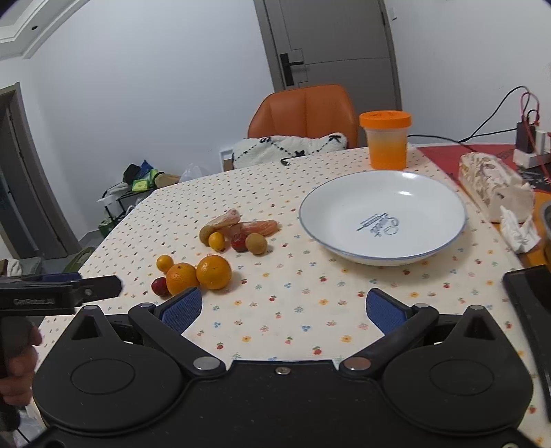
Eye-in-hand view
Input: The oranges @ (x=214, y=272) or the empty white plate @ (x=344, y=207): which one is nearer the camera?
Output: The oranges.
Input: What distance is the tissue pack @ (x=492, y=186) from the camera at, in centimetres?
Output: Roughly 25 centimetres.
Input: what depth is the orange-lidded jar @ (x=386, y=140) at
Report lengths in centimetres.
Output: Roughly 43 centimetres.
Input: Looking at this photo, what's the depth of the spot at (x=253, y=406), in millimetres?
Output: Roughly 43 millimetres.
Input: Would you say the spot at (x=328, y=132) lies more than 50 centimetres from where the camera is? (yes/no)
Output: Yes.
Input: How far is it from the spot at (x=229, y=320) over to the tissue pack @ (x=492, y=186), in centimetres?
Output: Roughly 36 centimetres.
